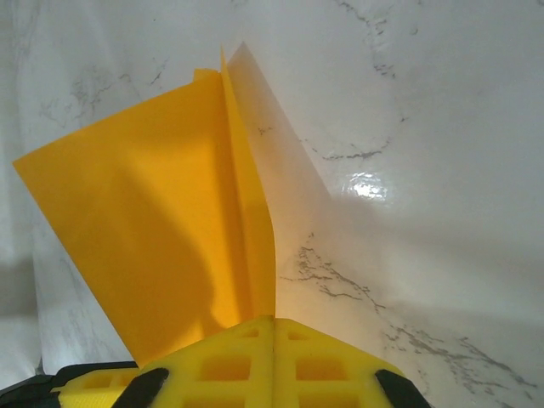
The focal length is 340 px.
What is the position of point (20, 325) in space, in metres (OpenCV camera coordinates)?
(-0.421, 0.200, 0.556)

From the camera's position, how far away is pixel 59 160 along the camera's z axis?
99mm

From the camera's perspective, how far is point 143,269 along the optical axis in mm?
111

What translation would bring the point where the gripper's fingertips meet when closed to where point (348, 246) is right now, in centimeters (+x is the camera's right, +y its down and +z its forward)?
(2.2, -2.4, 0.5)

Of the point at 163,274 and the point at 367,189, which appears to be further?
the point at 163,274

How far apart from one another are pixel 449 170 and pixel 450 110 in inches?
0.53

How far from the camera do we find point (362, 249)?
95 millimetres

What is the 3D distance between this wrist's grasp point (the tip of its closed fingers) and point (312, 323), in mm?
22

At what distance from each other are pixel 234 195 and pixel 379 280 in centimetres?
5.4

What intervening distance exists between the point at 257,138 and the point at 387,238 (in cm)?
5.9

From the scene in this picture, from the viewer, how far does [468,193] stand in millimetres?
74

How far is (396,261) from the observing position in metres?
0.088

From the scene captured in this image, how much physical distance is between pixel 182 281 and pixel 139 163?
0.043 metres

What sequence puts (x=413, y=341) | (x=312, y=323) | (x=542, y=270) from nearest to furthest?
(x=542, y=270) < (x=413, y=341) < (x=312, y=323)

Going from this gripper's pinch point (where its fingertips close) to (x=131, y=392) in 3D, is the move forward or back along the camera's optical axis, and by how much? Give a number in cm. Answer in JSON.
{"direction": "back", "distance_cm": 3.7}

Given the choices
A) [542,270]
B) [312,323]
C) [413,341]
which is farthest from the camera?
[312,323]

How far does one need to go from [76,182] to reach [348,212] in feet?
0.270

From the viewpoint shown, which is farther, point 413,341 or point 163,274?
point 163,274

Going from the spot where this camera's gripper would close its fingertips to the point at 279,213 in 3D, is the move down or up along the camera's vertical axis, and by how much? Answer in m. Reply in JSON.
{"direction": "up", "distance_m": 0.034}

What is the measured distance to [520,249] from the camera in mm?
68

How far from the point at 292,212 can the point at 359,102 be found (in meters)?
0.041

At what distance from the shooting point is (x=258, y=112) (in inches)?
4.77

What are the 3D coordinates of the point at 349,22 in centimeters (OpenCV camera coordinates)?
(2.2, -5.1, 9.2)

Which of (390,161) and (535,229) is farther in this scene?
(390,161)

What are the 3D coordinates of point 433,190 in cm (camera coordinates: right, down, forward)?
(3.9, -0.4, 8.0)

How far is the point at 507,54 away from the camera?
0.067 metres

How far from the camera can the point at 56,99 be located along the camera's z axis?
12.90 inches
